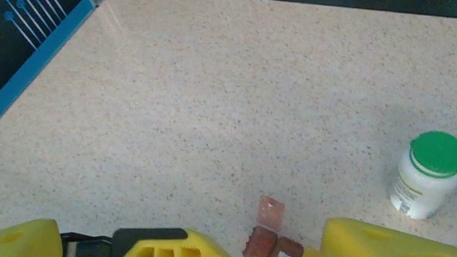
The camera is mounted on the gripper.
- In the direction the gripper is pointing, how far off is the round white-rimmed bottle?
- 18.1 centimetres.
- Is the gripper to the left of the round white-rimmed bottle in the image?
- Yes.
